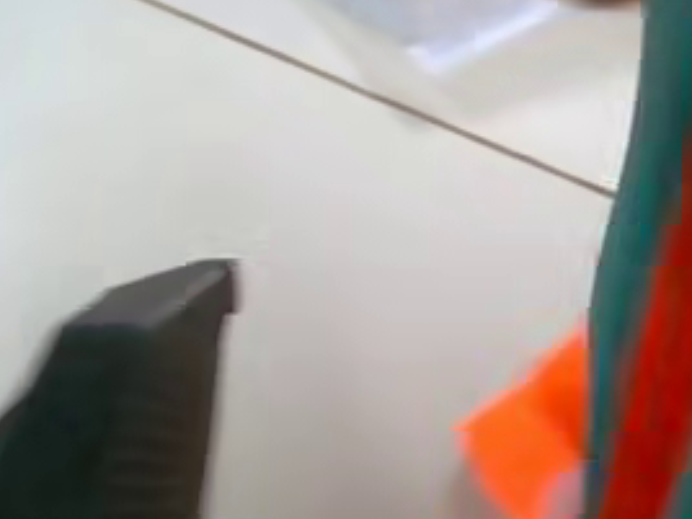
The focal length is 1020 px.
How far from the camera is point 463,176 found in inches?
11.78

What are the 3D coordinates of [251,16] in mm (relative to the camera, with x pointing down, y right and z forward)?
(-93, -35, 389)

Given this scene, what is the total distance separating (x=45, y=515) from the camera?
64 millimetres

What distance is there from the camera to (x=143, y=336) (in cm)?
7.6

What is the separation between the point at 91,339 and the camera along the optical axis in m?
0.08

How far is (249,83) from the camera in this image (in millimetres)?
354

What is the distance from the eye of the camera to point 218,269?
106mm

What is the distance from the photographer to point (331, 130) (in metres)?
0.33

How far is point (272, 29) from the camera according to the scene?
38.0 cm

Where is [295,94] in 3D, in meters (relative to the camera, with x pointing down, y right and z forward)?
(-0.056, -0.016, 0.344)

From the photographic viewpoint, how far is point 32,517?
64 mm
